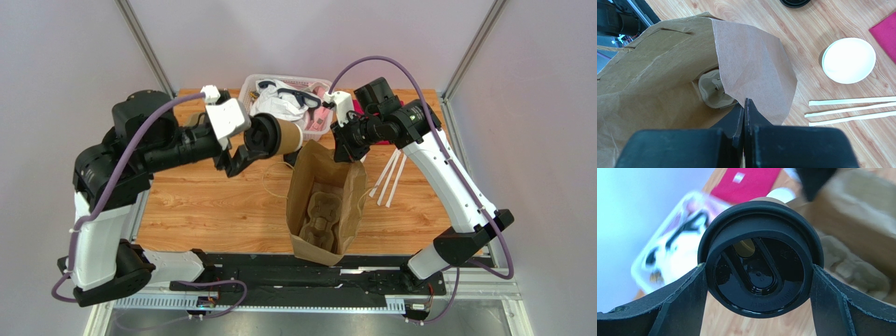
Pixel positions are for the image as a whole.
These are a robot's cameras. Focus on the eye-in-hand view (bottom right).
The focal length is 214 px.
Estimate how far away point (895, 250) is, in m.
0.40
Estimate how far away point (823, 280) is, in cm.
11.6
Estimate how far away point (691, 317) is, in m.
0.11
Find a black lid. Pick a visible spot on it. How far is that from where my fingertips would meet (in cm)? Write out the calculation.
Where the fingertips would meet: at (759, 270), depth ≈ 14.9 cm
Black lid: at (761, 259), depth ≈ 13.9 cm
Forward = object depth - fingertip depth = 13.9 - 14.9 = -1.0 cm
Right of the fingertips ≈ 0.1 cm
Down from the fingertips ≈ -0.9 cm
Distance = sqrt(forward^2 + right^2 + down^2) = sqrt((-1.0)^2 + 0.1^2 + (-0.9)^2) = 1.3 cm
